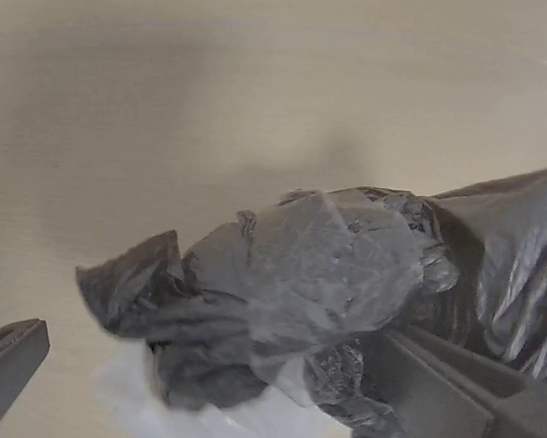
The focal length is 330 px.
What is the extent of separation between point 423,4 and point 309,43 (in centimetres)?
10.4

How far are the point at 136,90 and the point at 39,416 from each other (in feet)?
0.633

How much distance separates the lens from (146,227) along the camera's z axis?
0.524 ft

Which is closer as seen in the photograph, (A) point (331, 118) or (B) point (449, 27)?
(A) point (331, 118)

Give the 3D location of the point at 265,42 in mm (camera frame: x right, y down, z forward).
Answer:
(-1, -105, 181)

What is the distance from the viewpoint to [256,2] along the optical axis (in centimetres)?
18.3

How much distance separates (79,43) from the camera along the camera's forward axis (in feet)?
0.522

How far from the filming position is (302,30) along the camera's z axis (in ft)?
0.613

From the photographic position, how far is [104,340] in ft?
0.497

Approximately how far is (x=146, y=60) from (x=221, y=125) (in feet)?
0.201

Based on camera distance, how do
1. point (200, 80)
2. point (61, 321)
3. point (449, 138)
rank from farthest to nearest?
point (449, 138) → point (200, 80) → point (61, 321)

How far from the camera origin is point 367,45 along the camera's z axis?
19.4 centimetres

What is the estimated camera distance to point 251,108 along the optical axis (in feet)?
0.577

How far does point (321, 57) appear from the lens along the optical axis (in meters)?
0.187

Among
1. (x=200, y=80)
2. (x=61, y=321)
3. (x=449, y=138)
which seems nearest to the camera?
(x=61, y=321)

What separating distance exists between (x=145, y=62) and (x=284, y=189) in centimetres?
10.8

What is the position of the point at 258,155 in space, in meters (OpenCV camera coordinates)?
(-0.007, -0.033, 0.174)

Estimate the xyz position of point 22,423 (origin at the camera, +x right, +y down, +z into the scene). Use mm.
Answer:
(-129, 122, 137)

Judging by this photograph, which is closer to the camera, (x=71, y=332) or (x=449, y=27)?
(x=71, y=332)

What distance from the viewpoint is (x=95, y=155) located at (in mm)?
157

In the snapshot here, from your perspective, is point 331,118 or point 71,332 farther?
point 331,118

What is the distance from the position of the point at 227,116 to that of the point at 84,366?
0.507ft

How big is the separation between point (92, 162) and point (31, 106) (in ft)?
0.184
